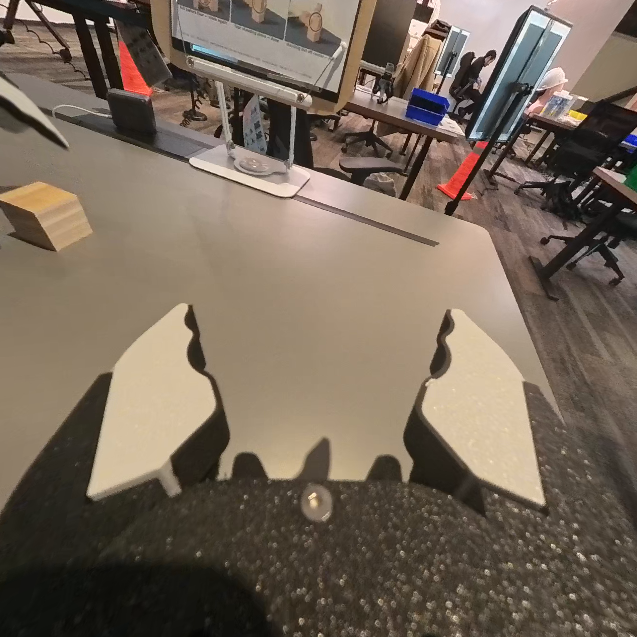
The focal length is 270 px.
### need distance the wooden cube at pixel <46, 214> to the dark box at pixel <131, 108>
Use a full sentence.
The direct distance between the wooden cube at pixel <46, 214> and the dark box at pixel <131, 108> works out to 0.427 m.

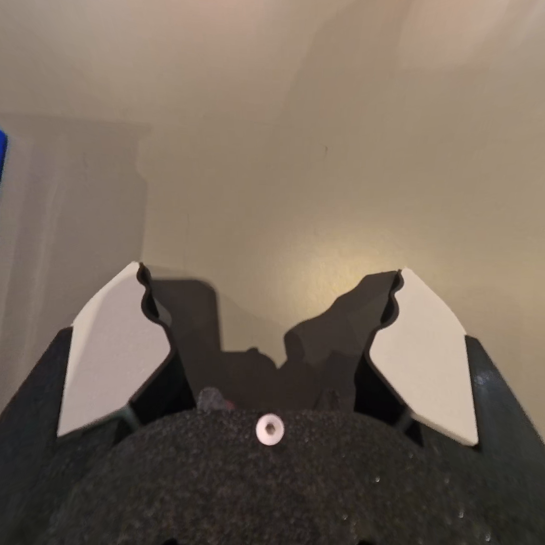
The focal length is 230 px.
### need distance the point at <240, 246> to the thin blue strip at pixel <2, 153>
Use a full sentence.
The direct distance between the point at <240, 246> and the thin blue strip at pixel <2, 153> works out to 0.153 m.

